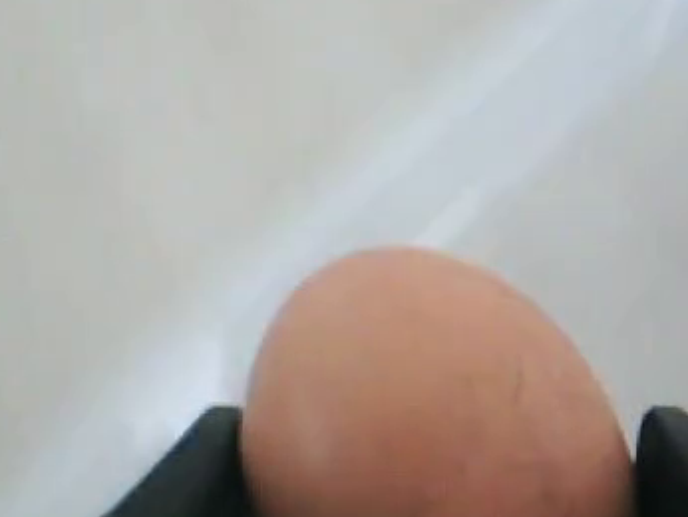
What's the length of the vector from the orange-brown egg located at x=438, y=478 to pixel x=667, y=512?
It's about 2.7 cm.

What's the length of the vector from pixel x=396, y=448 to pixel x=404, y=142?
It's about 20.4 cm.

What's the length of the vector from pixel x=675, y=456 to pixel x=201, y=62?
It's about 24.2 cm.

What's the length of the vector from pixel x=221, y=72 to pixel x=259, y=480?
It's about 22.4 cm.

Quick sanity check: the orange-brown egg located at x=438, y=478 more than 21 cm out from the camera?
no

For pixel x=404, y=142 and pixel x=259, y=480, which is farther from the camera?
Pixel x=404, y=142 is farther.

